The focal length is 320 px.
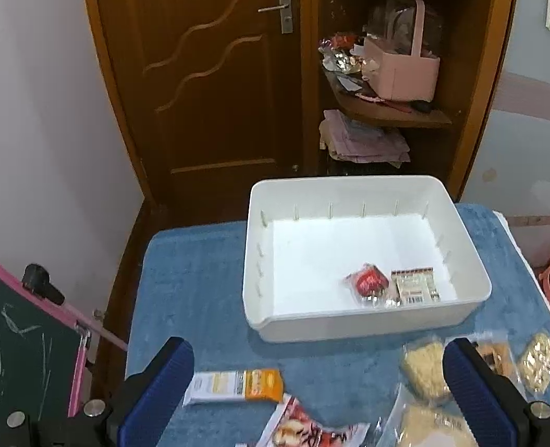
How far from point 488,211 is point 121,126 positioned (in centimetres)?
147.7

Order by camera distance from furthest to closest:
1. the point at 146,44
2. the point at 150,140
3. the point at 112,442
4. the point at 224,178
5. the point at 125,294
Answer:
the point at 224,178, the point at 150,140, the point at 125,294, the point at 146,44, the point at 112,442

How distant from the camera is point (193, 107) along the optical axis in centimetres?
134.1

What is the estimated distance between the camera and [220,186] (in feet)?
5.415

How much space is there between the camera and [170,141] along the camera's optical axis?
1.453m

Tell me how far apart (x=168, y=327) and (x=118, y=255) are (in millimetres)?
1056

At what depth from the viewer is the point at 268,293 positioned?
1.532 feet

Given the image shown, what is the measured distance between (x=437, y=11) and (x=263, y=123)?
904 millimetres

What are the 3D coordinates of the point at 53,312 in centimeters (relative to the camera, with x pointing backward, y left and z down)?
(-52.4, 46.0, 16.5)

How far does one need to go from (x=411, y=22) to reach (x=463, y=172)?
44.9 centimetres

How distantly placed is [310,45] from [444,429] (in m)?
1.283

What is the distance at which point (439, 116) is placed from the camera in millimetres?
779

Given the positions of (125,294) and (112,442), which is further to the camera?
(125,294)

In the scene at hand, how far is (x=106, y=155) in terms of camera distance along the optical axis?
1.252 metres

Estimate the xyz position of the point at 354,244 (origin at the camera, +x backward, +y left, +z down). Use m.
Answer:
(-0.519, -0.130, 0.034)

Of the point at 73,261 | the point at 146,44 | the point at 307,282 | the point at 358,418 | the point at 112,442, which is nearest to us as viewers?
the point at 112,442

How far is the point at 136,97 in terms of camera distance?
4.205 feet

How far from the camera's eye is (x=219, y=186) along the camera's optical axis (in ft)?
5.413

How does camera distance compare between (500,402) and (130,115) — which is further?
(130,115)

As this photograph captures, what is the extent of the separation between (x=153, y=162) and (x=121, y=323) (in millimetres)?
786

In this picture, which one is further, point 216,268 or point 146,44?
point 146,44

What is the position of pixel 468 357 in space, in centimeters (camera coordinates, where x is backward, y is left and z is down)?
(-8.2, -6.1, 4.2)

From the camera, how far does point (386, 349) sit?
38.4 cm
